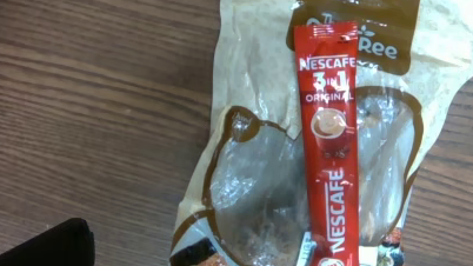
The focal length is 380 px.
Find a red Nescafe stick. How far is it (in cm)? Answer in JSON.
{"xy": [326, 44], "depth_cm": 20.1}
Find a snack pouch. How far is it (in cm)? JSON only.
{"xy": [422, 14], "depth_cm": 21.8}
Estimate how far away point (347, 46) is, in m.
0.201
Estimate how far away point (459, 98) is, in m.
0.236
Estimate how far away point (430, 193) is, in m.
0.246
